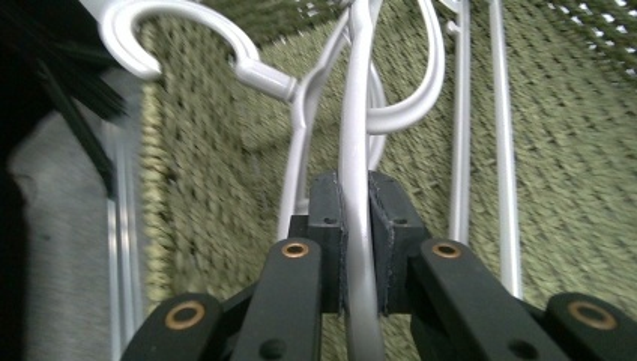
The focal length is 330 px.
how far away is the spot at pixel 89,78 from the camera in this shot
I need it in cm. 104 cm
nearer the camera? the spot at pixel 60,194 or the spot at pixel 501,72 the spot at pixel 501,72
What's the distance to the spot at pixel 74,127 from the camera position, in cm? 98 cm
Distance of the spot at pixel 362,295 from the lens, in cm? 8 cm
